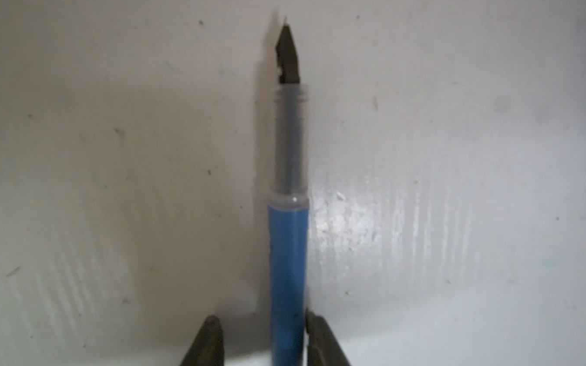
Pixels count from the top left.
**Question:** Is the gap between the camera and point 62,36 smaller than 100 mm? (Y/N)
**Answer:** Y

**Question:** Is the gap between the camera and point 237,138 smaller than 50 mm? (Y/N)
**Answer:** N

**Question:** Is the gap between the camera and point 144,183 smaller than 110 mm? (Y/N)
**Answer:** Y

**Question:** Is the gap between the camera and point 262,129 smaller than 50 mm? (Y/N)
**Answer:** N

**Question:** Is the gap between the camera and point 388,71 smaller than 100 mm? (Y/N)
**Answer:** Y

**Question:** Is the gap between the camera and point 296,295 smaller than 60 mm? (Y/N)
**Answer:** N

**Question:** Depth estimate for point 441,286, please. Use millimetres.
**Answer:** 111

